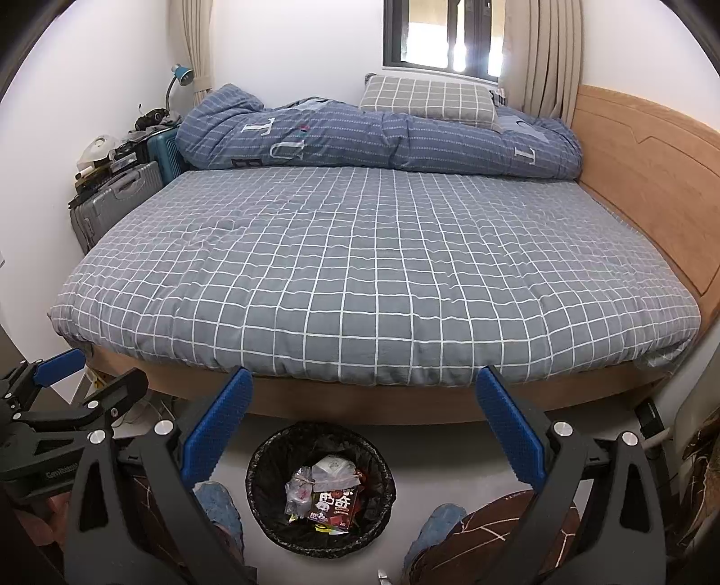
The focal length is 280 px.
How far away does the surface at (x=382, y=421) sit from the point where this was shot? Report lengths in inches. Looks like 20.1 inches.
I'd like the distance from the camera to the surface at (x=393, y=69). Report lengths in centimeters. It's about 107.4 centimeters away.
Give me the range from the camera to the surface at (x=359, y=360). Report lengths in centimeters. It's 36.1 centimeters away.
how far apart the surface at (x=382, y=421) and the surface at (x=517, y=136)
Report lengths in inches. I get 46.0 inches.
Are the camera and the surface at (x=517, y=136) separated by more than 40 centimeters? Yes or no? yes
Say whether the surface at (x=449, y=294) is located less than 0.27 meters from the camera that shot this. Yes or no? no
